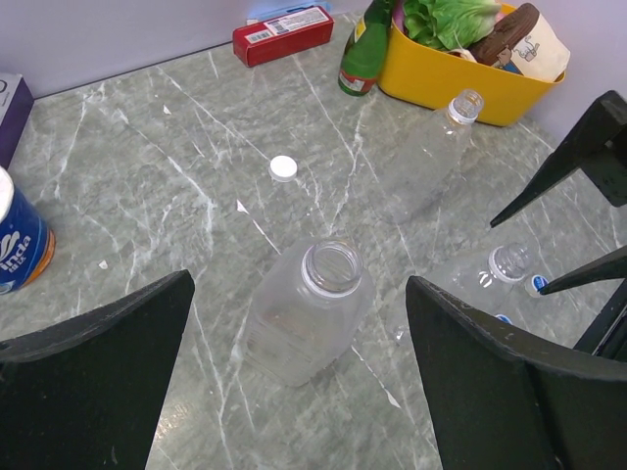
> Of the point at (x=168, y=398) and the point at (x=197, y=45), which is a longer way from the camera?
The point at (x=197, y=45).
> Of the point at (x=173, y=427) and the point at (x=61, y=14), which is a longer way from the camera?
The point at (x=61, y=14).
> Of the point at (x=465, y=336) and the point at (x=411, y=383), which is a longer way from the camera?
The point at (x=411, y=383).
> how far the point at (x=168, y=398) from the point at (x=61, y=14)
48.4 centimetres.
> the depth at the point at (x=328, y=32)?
70.0 centimetres.
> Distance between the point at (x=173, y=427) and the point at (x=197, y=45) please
57.7 centimetres.
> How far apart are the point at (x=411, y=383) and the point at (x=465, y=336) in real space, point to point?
38.4 centimetres.
